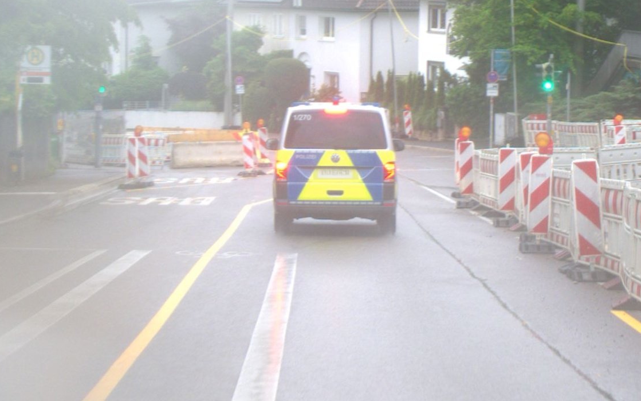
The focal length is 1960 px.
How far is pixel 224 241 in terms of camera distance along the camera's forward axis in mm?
27981

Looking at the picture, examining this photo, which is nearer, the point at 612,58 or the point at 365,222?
the point at 365,222

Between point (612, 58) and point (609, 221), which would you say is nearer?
point (609, 221)

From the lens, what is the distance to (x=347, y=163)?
1118 inches

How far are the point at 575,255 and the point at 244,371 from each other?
12.5 meters

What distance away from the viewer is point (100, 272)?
2096cm

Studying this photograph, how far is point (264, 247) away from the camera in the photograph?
26.1 meters

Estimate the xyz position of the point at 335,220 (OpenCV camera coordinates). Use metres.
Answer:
(0.22, 0.29, 28.39)

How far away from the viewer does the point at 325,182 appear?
28.5 metres

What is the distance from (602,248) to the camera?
2129 cm

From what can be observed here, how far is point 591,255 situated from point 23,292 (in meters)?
7.16

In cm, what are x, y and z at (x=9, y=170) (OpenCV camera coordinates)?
(-717, -69, 4501)

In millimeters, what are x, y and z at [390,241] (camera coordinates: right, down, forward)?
(999, 576, 27954)

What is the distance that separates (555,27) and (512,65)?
2.73 metres

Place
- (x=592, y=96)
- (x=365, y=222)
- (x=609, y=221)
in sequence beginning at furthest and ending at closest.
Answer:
(x=592, y=96), (x=365, y=222), (x=609, y=221)

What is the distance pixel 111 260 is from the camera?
76.0 ft

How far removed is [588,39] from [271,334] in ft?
200

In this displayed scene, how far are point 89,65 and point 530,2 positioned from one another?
2458 cm

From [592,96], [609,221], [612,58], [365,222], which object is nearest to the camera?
[609,221]

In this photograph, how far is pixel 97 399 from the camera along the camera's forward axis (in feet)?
36.8

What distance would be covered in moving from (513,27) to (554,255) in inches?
1867

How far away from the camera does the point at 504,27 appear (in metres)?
71.9

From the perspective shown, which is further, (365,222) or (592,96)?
(592,96)
